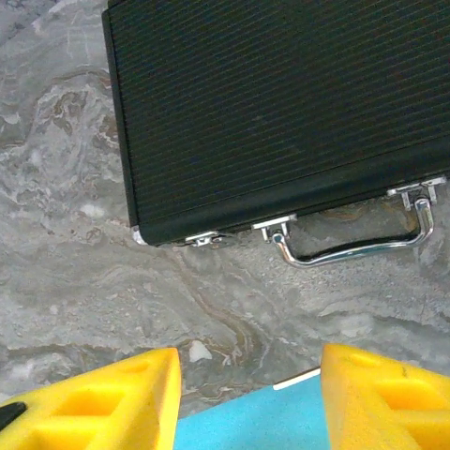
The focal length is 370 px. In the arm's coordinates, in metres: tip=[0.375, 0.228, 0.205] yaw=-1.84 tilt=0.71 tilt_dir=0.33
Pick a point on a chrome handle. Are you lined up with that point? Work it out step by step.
Chrome handle: pixel (358, 244)
Spot straight below the gripper: (364, 303)
Gap right in the picture ≈ 0.000 m
Gap up in the picture ≈ 0.041 m
Picture right, in the arm's axes = (cos(yaw), sin(yaw)) = (cos(-1.84), sin(-1.84)) = (-0.266, -0.964)
Picture up, in the arm's axes = (-sin(yaw), cos(yaw)) = (0.964, -0.266)
Move = gap right × picture right + gap up × picture up = 0.000 × (-0.266, -0.964) + 0.041 × (0.964, -0.266) = (0.040, -0.011) m
Goal = tip + move = (0.375, 0.228) + (0.040, -0.011) = (0.415, 0.217) m
Distance to move = √(0.040² + (-0.011)²) = 0.041 m
Lined up (within 0.02 m)? 0.041 ≥ 0.02, so no
